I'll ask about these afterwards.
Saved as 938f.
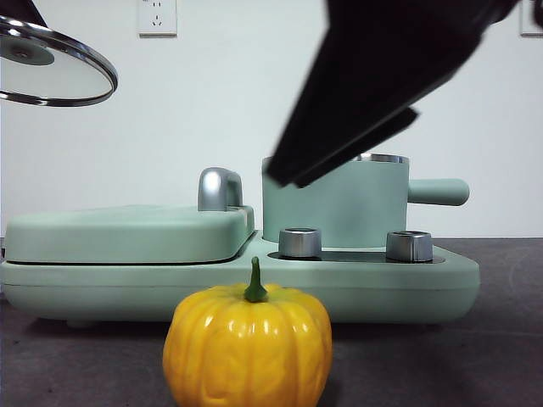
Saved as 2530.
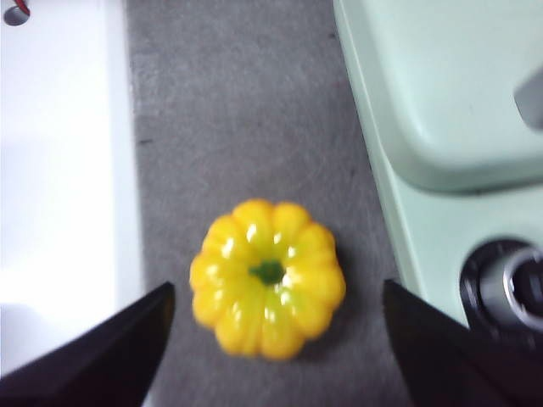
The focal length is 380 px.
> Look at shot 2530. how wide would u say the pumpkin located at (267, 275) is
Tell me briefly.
I'd say 7.5 centimetres.
